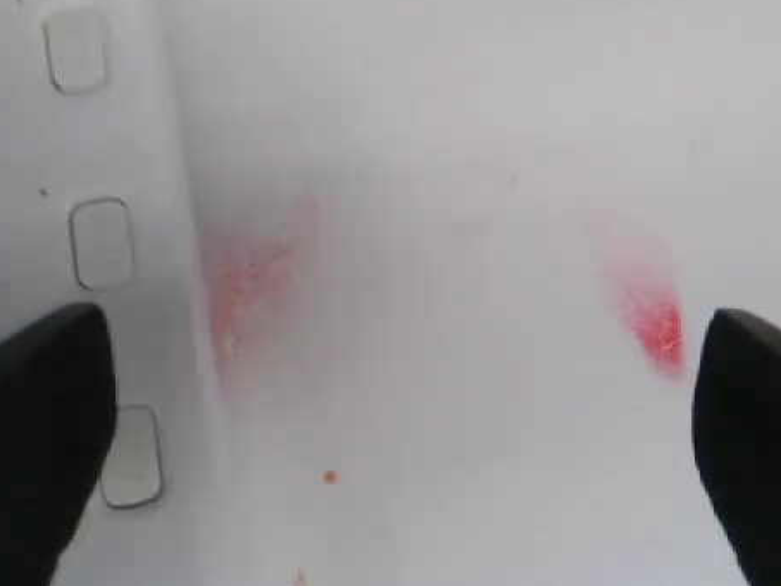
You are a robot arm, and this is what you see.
Query: How much more forward travel do the fingers need to be level with the switch at pixel (99,224)?
Result: 6.1 cm
Query: Quick one: lateral offset from the jaws to the switch at pixel (99,224)?
Result: 6.2 cm left
Query: vertical offset of the switch at pixel (99,224) from the tool axis in the gripper's frame?
Result: 0.2 cm up
